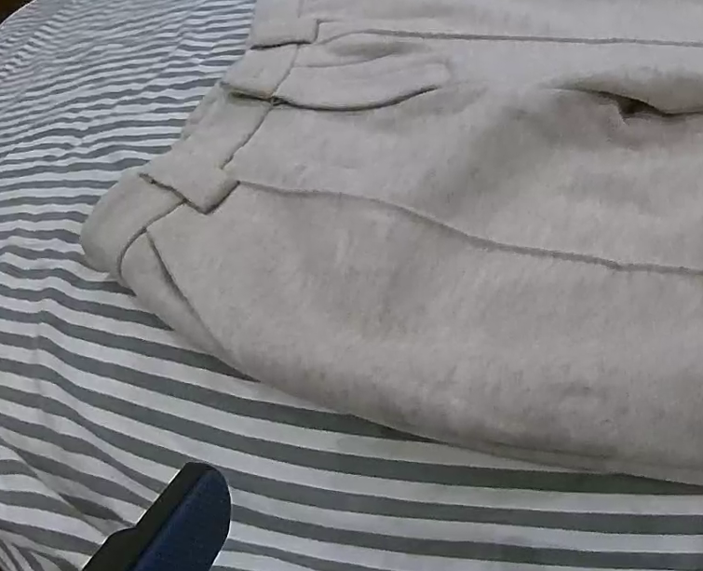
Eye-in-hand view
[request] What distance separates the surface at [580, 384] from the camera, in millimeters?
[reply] About 205 millimeters from the camera.
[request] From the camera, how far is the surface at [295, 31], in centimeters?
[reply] 43.6 centimeters, roughly.
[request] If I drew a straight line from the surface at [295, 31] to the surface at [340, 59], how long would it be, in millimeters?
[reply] Close to 68 millimeters.
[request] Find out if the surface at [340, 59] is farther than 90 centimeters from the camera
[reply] No.
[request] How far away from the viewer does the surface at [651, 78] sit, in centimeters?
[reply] About 29.0 centimeters from the camera.
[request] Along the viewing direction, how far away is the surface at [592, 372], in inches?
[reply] Estimated at 8.1 inches.
